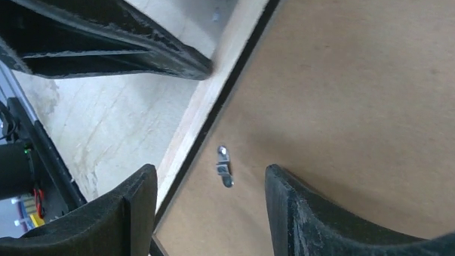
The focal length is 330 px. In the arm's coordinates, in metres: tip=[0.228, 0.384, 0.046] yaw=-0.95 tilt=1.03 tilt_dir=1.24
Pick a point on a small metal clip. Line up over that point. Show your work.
Small metal clip: pixel (222, 152)
Going straight down, the gripper lands at: (244, 163)
Error right in the picture ≈ -0.014 m
Error up in the picture ≈ 0.004 m
Picture right, in the arm's axes = (cos(yaw), sin(yaw)) = (cos(-0.95), sin(-0.95)) = (0.582, -0.813)
Picture up, in the arm's axes = (-sin(yaw), cos(yaw)) = (0.813, 0.582)
Move = error right × picture right + error up × picture up = -0.014 × (0.582, -0.813) + 0.004 × (0.813, 0.582) = (-0.005, 0.014) m
Target = tip + move = (0.228, 0.384) + (-0.005, 0.014) = (0.223, 0.398) m
Distance to move = √((-0.005)² + 0.014²) = 0.015 m
Lined up before moving (within 0.02 m)? 0.015 < 0.02, so yes
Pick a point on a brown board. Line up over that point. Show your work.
Brown board: pixel (378, 103)
Going straight down, the gripper lands at: (244, 163)
Error right in the picture ≈ 0.062 m
Error up in the picture ≈ 0.030 m
Picture right, in the arm's axes = (cos(yaw), sin(yaw)) = (cos(-0.95), sin(-0.95)) = (0.582, -0.813)
Picture up, in the arm's axes = (-sin(yaw), cos(yaw)) = (0.813, 0.582)
Move = error right × picture right + error up × picture up = 0.062 × (0.582, -0.813) + 0.030 × (0.813, 0.582) = (0.060, -0.033) m
Target = tip + move = (0.228, 0.384) + (0.060, -0.033) = (0.288, 0.351) m
Distance to move = √(0.060² + (-0.033)²) = 0.068 m
Lined up before moving (within 0.02 m)? 0.068 ≥ 0.02, so no
